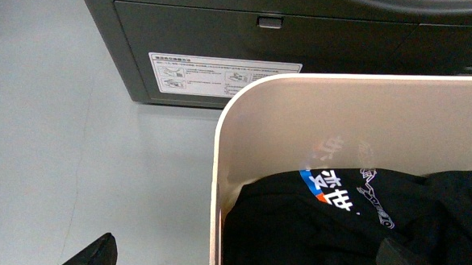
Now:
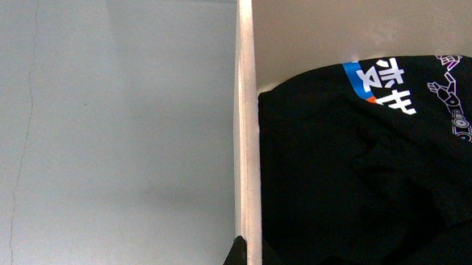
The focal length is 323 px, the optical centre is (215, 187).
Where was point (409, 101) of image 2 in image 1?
[347, 197]
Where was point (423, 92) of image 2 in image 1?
[355, 193]
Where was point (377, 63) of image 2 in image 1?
[322, 172]
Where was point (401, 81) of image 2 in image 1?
[340, 184]
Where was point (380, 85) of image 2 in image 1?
[326, 186]
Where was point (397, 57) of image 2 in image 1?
[335, 169]
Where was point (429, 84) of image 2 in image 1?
[358, 188]
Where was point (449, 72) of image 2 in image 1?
[368, 183]
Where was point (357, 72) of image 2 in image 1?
[309, 177]
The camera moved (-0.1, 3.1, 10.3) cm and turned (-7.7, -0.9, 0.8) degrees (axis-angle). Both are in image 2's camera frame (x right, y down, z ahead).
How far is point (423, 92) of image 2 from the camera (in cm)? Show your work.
Match in image 1: (355, 193)
Lens distortion: small
Without the rotation = (355, 193) rotated by (7.7, 0.9, -0.8) degrees = (362, 147)
Disparity in x = 362 - 423 = -61 px
Pixels from centre = 362 - 215 = 147 px
Depth = (focal length × move right - pixels from centre × move ahead) / disparity = (323 × (-0.1) - 147 × 10.3) / (-61) = (-32.3 - 1514.1) / (-61) = -1546.4 / (-61) = 25.4 cm
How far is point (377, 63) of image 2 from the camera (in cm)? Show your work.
Match in image 1: (322, 172)
Lens distortion: small
Without the rotation = (322, 172) rotated by (7.7, 0.9, -0.8) degrees = (329, 126)
Disparity in y = 126 - 63 = 63 px
Pixels from centre = 126 - 187 = -61 px
Depth = (focal length × move down - pixels from centre × move ahead) / disparity = (323 × 3.1 - (-61) × 10.3) / 63 = (1001.3 - (-628.3)) / 63 = 1629.6 / 63 = 25.9 cm
